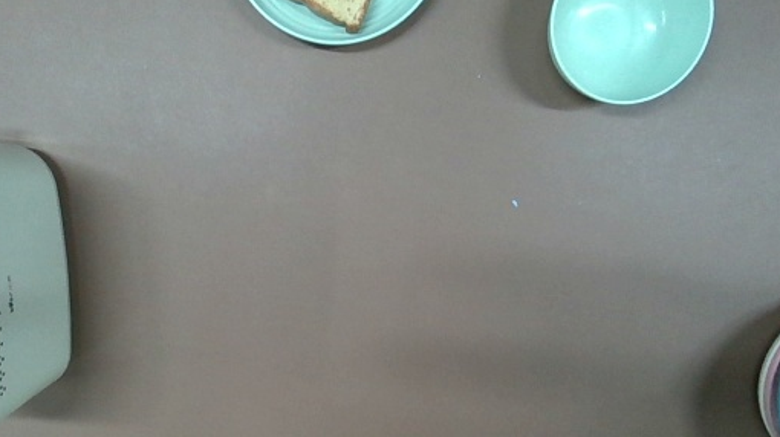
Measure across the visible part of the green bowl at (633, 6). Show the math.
Real size ≈ 13.4 cm
Opposite edges: (549, 18), (711, 18)
Size in pixels = 711 - 549 = 162 px
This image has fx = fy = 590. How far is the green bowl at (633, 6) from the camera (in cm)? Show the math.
Distance = focal length · real size / size in pixels = 590 · 13.4 / 162 = 48.8 cm
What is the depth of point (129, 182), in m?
0.59
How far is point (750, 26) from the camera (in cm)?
54.2
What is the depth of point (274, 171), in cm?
58.7
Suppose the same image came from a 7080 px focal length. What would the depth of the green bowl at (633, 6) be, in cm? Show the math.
Distance = focal length · real size / size in pixels = 7080 · 13.4 / 162 = 585.6 cm
